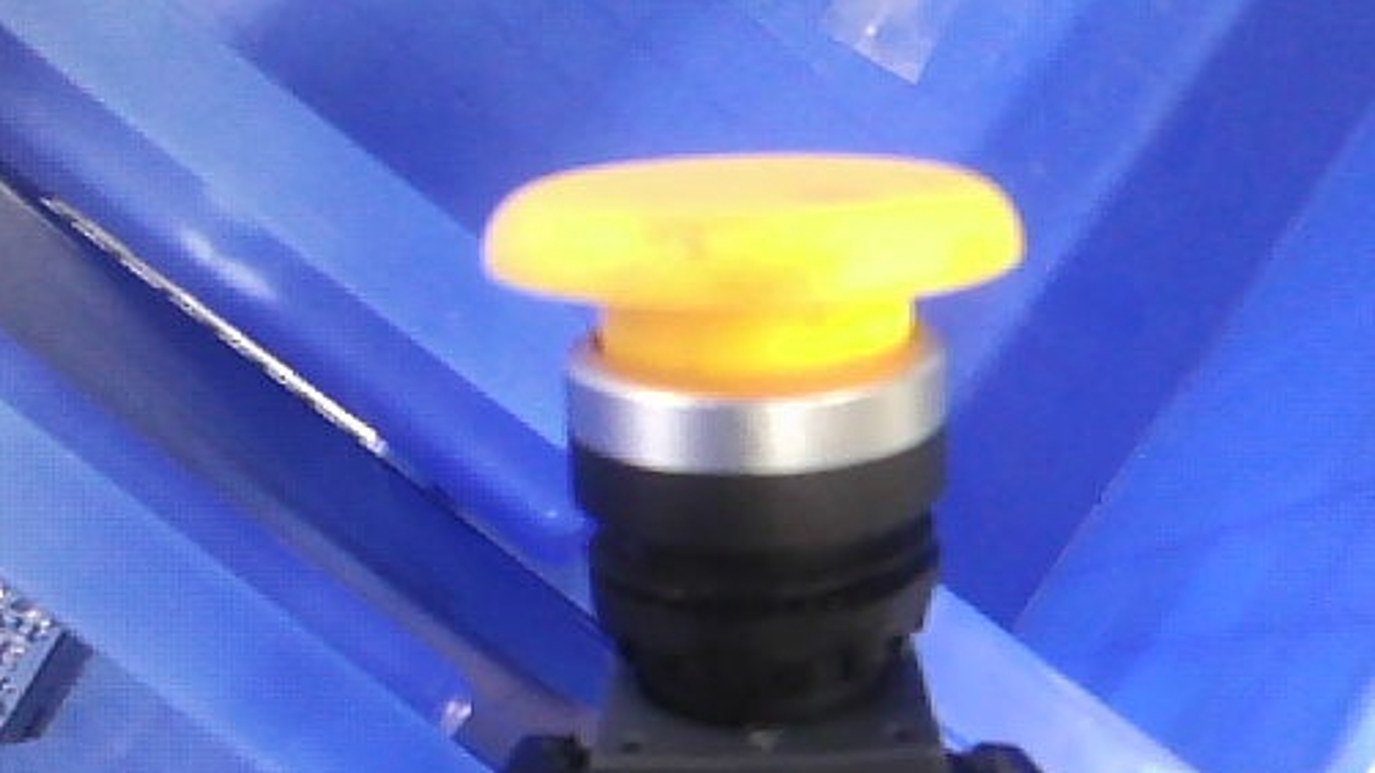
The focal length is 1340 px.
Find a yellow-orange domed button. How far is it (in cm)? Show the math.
Location: (740, 272)
Edge pixels: (491, 274), (1001, 274)
Apparent size = 1001 - 491 = 510 px
Real size ≈ 3.7 cm
Depth = focal length × real size / apparent size = 1340 × 3.7 / 510 = 9.7 cm
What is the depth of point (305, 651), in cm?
15.6
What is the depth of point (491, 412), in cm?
17.9
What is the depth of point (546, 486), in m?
0.182
